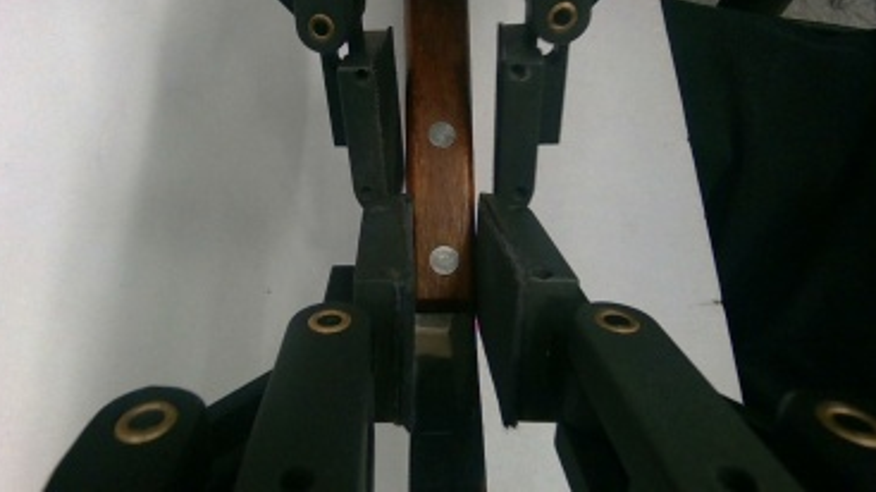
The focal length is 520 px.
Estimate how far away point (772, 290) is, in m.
0.23
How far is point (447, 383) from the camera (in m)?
0.09
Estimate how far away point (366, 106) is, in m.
0.09
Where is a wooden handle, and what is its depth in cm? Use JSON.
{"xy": [440, 165], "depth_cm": 9.6}
